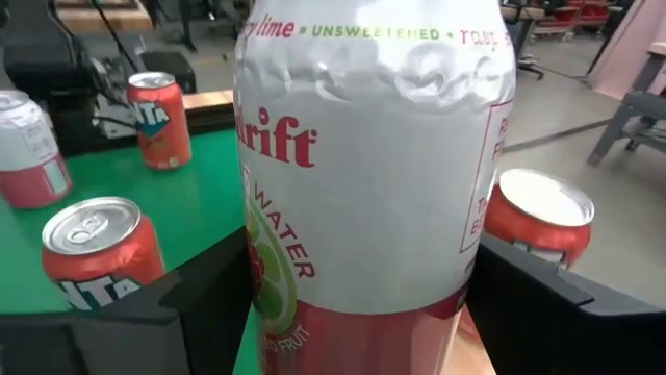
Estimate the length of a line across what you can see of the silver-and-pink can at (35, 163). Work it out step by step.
Real size ≈ 11.7 cm
Endpoints: (35, 103), (35, 207)
Size in the image = 207 − 103 = 104 px
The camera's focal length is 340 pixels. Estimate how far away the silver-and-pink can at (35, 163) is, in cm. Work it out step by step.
Distance = focal length × real size ÷ size in the image = 340 × 11.7 ÷ 104 = 38.2 cm
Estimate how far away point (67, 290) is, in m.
0.20
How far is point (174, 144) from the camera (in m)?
0.46
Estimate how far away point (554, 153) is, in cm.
245.8
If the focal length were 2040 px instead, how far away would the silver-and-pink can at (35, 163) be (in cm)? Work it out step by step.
Distance = focal length × real size ÷ size in the image = 2040 × 11.7 ÷ 104 = 229.5 cm
